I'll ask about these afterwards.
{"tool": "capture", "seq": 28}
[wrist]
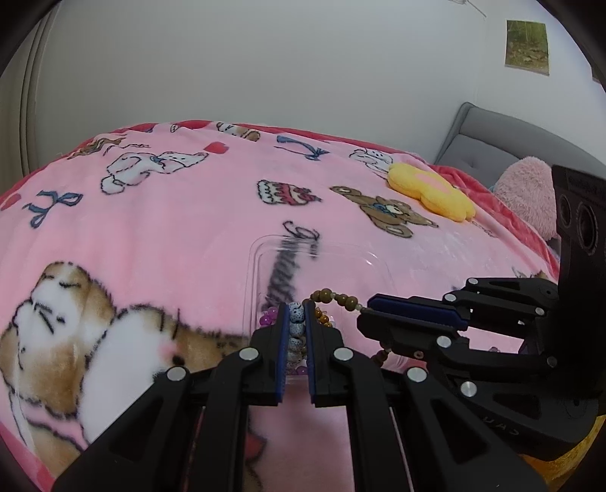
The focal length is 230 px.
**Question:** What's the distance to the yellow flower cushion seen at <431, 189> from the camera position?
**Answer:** 55.1 centimeters

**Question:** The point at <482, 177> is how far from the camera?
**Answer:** 92.0 centimeters

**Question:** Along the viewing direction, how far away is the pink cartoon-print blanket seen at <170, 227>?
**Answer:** 25.4 centimeters

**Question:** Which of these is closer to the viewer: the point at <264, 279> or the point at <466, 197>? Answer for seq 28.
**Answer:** the point at <264, 279>

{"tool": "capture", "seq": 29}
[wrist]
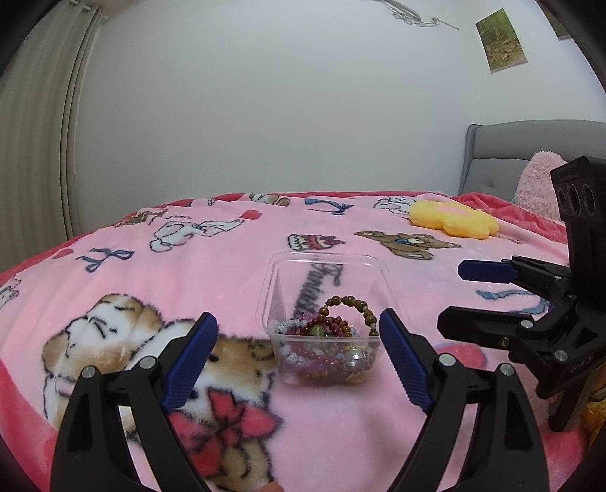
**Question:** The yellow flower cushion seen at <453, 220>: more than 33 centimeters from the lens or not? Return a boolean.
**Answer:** true

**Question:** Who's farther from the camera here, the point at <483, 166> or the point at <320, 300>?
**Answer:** the point at <483, 166>

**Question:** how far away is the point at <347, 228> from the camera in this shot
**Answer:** 57.2 centimeters

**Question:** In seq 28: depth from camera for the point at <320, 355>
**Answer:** 8.1 centimeters

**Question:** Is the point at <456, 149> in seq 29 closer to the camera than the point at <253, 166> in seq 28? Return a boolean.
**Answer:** false

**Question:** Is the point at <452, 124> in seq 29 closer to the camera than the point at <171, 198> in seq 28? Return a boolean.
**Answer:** false

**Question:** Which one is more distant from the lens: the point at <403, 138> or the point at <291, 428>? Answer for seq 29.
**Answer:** the point at <403, 138>

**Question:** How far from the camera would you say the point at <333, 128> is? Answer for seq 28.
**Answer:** 115.0 centimeters

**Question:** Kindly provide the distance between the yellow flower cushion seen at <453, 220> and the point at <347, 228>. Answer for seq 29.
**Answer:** 31.0 centimeters

